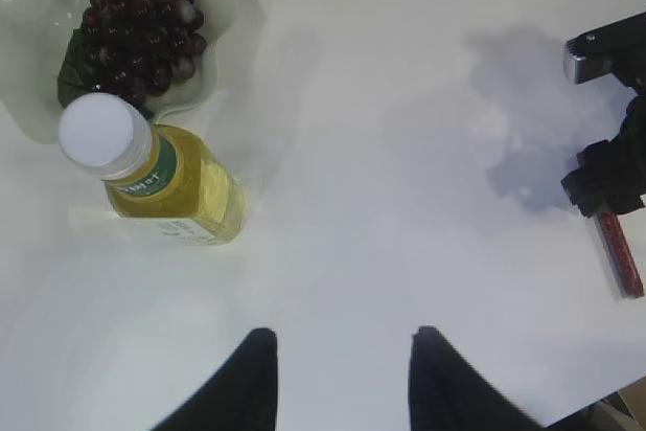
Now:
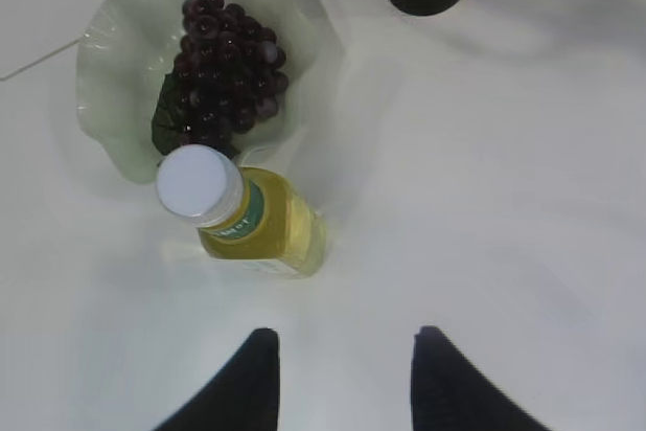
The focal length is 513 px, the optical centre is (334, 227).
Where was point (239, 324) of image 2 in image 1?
[157, 294]
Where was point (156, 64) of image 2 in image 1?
[63, 19]
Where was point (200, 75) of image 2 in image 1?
[111, 31]
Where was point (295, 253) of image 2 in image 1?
[211, 215]
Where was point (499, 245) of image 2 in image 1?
[410, 211]
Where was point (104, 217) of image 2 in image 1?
[5, 179]
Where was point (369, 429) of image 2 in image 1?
[285, 389]
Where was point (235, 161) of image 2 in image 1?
[148, 120]
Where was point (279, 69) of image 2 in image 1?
[196, 31]
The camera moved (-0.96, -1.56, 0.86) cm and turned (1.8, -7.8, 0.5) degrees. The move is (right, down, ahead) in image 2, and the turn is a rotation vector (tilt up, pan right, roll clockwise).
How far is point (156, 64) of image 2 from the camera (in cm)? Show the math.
In image 1: (63, 19)
Lens distortion: small
With the camera's turn undone = (63, 19) rotated by (-1.8, 7.8, -0.5) degrees = (148, 51)
Shift in y = 51 - 64 = -13 px
Pixels from centre = 51 - 227 = -176 px
Depth = (focal length * move down - pixels from centre * move ahead) / shift = (513 * (-1.56) - (-176) * 0.86) / (-13) = (-800.28 - (-151.36)) / (-13) = -648.92 / (-13) = 49.9 cm
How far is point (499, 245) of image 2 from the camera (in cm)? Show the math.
In image 1: (410, 211)
Lens distortion: small
With the camera's turn undone = (410, 211) rotated by (-1.8, 7.8, -0.5) degrees = (483, 226)
Shift in y = 226 - 245 = -19 px
Pixels from centre = 226 - 227 = -1 px
Depth = (focal length * move down - pixels from centre * move ahead) / shift = (513 * (-1.56) - (-1) * 0.86) / (-19) = (-800.28 - (-0.86)) / (-19) = -799.42 / (-19) = 42.1 cm
